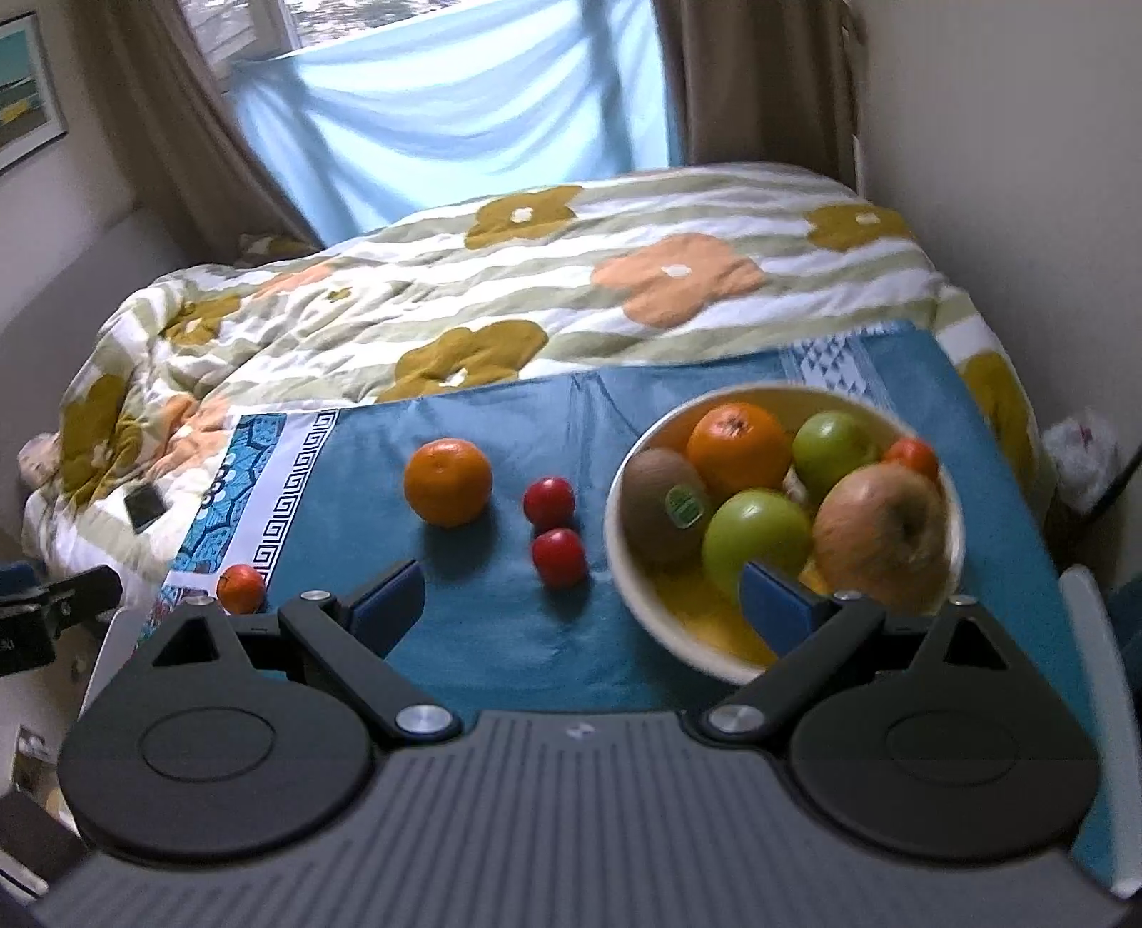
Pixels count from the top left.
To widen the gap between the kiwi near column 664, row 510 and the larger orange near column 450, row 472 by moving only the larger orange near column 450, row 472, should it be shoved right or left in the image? Left.
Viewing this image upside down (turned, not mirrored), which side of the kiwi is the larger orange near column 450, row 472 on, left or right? Right.
